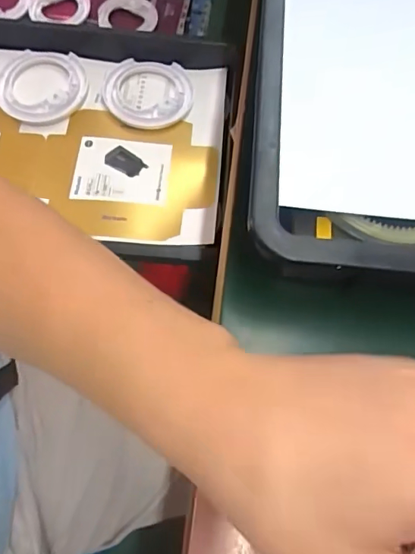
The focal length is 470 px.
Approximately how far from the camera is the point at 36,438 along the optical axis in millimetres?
445

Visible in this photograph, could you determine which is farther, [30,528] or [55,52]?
[55,52]

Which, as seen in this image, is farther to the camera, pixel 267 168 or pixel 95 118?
pixel 95 118

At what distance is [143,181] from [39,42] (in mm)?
291

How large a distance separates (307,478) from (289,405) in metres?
0.024

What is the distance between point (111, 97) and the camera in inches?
27.06

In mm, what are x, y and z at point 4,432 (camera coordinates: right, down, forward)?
(-175, 132, 430)

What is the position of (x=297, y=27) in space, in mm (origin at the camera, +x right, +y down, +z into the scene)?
(124, -343, 615)

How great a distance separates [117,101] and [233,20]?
0.982 metres

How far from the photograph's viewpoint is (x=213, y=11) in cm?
144.5

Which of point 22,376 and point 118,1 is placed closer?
point 22,376

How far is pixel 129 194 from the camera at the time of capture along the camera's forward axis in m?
0.641

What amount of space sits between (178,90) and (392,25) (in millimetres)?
312

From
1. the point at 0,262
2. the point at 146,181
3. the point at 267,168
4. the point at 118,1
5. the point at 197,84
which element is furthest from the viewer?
the point at 118,1

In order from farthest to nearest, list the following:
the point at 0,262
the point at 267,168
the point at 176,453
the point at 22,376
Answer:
1. the point at 22,376
2. the point at 267,168
3. the point at 0,262
4. the point at 176,453

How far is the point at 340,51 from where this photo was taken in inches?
25.07

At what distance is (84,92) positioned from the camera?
0.687 meters

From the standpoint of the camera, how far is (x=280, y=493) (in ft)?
0.542

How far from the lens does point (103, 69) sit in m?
0.736

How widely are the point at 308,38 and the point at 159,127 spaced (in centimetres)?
24.4

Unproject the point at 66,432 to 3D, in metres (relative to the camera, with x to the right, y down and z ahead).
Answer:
(-0.128, 0.139, 0.453)

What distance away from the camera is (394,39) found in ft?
2.026

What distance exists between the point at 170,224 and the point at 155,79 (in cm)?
26.2
